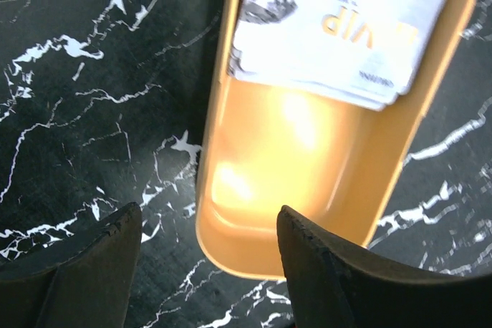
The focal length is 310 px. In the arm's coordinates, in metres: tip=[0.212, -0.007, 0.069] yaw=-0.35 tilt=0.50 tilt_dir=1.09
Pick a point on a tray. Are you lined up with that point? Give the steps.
Tray: pixel (304, 150)
Going straight down, the gripper lands at: (203, 172)
Offset right in the picture ≈ 0.064 m
Offset up in the picture ≈ 0.013 m
Picture right, in the arm's axes = (cos(yaw), sin(yaw)) = (cos(-0.35), sin(-0.35)) = (0.939, -0.343)
Picture up, in the arm's axes = (-sin(yaw), cos(yaw)) = (0.343, 0.939)
Move = offset right × picture right + offset up × picture up = 0.064 × (0.939, -0.343) + 0.013 × (0.343, 0.939) = (0.065, -0.010) m
New position = tip + move = (0.212, -0.007) + (0.065, -0.010) = (0.277, -0.017) m
Distance to move = √(0.065² + (-0.010)²) = 0.066 m
Lined up (within 0.02 m)? 0.066 ≥ 0.02, so no
